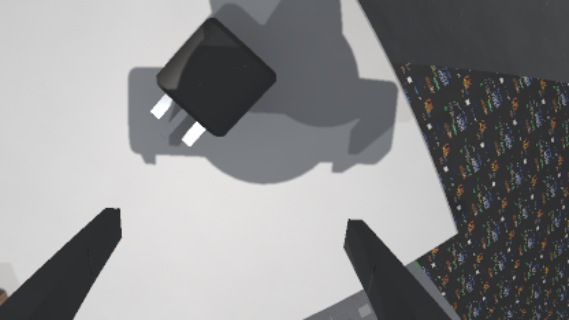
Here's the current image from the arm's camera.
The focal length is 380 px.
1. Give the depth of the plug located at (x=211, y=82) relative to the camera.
16.4 centimeters
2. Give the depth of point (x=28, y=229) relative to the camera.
20.9 centimeters
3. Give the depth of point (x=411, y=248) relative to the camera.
24.2 centimeters
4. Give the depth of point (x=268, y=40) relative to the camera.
19.7 centimeters
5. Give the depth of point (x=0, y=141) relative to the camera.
19.1 centimeters
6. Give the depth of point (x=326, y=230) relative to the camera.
23.0 centimeters
